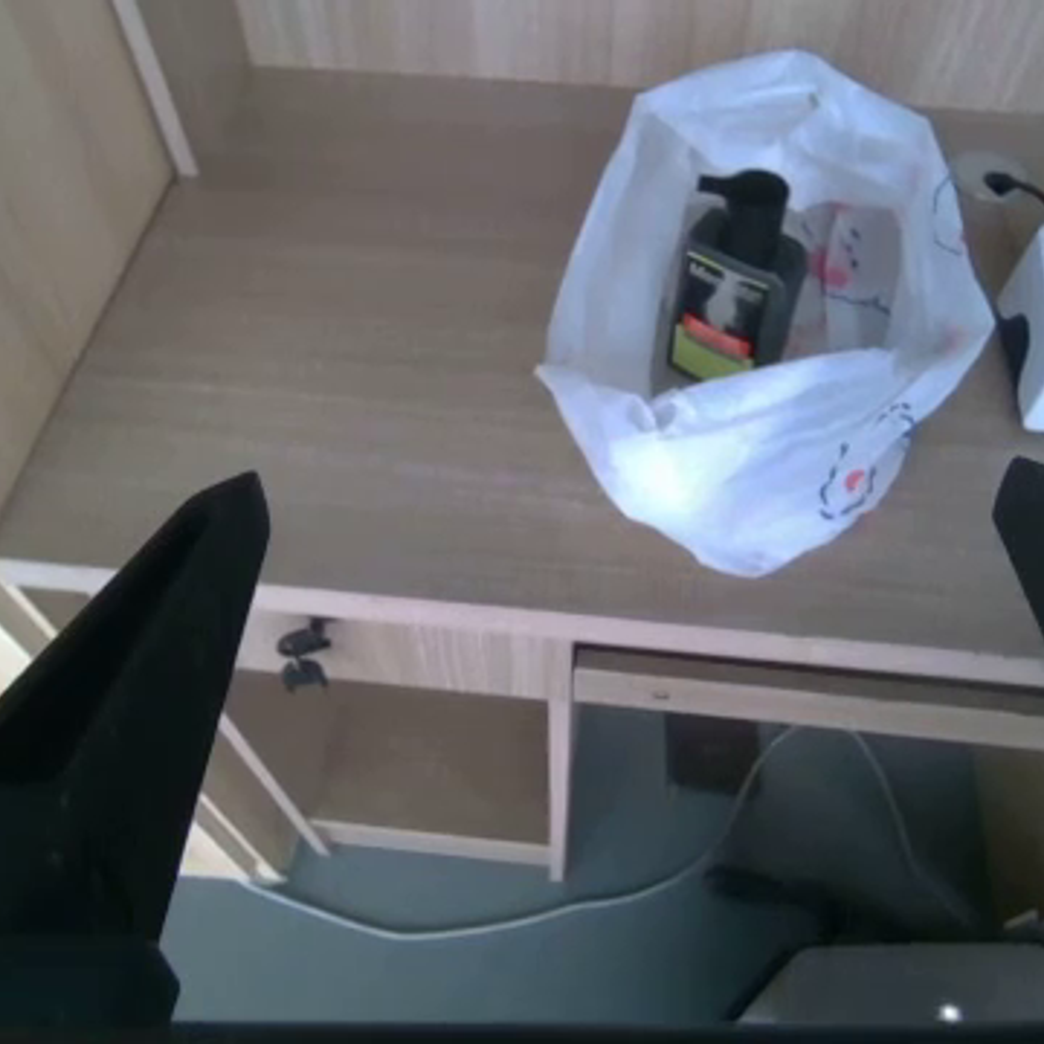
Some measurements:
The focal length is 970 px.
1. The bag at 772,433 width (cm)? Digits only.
22.0
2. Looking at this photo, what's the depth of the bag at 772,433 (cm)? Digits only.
43.6
